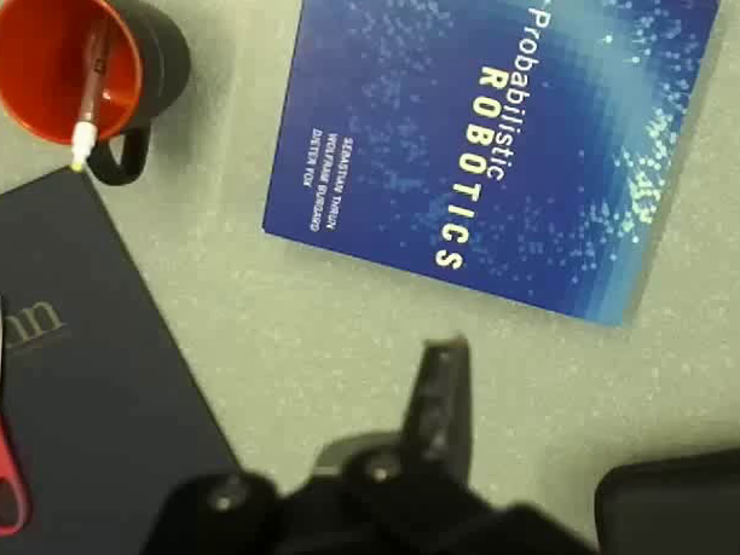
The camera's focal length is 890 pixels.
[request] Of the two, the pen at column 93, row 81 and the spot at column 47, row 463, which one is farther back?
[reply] The spot at column 47, row 463
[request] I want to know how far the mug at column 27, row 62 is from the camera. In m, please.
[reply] 0.562 m
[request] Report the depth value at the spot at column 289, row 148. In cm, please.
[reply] 56.1 cm
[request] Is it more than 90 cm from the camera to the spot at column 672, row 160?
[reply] No
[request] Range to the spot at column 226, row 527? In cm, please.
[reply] 10.7 cm
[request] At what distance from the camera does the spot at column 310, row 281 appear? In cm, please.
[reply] 62.0 cm
